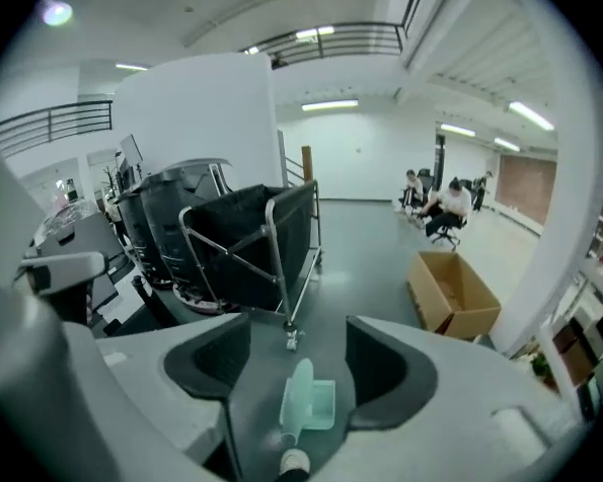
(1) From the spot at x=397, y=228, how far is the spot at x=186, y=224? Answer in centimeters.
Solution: 259.3 centimeters
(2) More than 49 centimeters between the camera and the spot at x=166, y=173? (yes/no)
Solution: yes
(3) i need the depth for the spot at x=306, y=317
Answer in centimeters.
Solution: 98.9 centimeters
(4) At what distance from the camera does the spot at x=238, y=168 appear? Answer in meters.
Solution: 1.268 meters
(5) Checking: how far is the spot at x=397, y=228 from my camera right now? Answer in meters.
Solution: 2.194 meters
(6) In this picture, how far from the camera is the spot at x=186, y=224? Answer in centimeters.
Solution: 62.5 centimeters
